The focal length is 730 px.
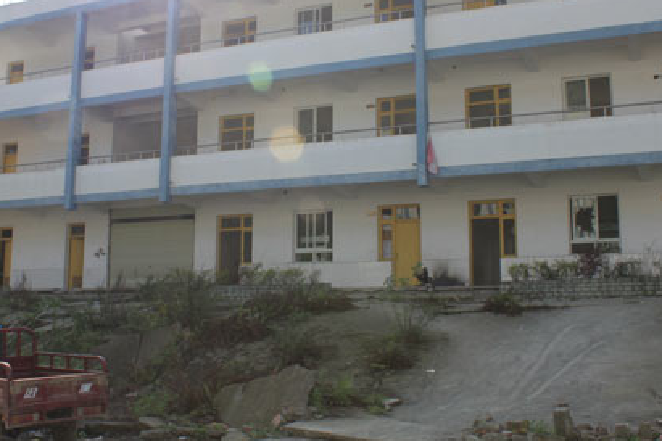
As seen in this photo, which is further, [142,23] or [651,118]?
[142,23]

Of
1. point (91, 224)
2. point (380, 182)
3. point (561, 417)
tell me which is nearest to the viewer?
point (561, 417)

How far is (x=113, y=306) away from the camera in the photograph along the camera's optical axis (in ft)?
57.5

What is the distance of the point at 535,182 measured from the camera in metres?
20.4

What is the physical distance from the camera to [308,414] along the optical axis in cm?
1076

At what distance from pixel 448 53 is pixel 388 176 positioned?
12.6ft

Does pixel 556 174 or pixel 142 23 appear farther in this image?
pixel 142 23

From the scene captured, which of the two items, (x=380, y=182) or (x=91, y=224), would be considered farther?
(x=91, y=224)

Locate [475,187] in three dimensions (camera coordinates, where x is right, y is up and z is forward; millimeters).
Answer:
(4190, 963, 21310)

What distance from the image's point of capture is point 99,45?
91.3ft

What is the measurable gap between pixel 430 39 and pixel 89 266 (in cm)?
1472

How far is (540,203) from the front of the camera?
67.6ft

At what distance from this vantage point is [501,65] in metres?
21.4

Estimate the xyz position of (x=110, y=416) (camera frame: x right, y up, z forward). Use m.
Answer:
(-3.56, -3.15, 11.88)

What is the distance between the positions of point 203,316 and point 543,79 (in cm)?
1204

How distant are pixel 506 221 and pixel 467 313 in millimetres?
6016

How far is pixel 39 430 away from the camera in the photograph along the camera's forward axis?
11.1 metres

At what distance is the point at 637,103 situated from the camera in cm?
1981

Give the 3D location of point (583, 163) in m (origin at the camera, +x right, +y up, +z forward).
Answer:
(6.47, 1.47, 18.90)

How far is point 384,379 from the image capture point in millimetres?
12200

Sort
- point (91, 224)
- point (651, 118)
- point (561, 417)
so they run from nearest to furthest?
1. point (561, 417)
2. point (651, 118)
3. point (91, 224)

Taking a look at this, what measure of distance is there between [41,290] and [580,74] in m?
19.6

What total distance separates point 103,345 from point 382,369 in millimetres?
5916
